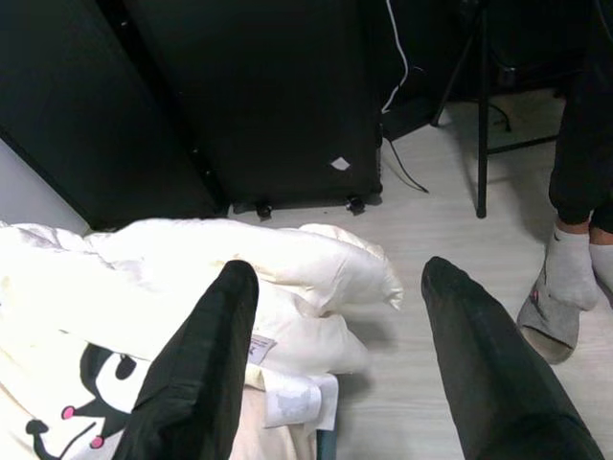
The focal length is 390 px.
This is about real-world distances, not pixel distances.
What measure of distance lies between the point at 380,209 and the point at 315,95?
388 millimetres

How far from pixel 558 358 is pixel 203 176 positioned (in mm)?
890

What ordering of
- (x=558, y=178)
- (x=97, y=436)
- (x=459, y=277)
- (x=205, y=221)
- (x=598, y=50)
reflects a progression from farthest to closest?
(x=558, y=178) → (x=598, y=50) → (x=205, y=221) → (x=97, y=436) → (x=459, y=277)

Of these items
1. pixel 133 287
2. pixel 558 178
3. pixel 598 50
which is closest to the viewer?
pixel 133 287

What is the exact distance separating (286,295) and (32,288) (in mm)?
262

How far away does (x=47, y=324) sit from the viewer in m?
0.390

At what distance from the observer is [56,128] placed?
92.4 cm

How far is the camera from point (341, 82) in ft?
2.712

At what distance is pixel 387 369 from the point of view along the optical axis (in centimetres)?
81.6

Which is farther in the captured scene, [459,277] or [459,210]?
[459,210]

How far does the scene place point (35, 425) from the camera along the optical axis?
0.326 meters

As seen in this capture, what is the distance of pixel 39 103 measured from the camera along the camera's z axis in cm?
87.7

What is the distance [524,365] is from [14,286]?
49.6 cm

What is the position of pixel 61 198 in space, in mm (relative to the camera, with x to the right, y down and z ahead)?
(-702, -81, 1098)

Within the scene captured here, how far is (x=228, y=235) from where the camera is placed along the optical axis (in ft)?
1.385

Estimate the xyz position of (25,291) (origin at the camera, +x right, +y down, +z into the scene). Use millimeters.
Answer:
(-297, 67, 406)

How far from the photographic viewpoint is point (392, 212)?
3.547 feet

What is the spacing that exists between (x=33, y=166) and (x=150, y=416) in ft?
3.936

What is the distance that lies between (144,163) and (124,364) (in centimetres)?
73.6

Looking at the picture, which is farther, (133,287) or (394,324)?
(394,324)

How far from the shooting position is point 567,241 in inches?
32.03

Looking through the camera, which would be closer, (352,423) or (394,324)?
(352,423)

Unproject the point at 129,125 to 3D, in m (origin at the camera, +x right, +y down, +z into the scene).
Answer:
(-0.419, -0.237, 0.904)
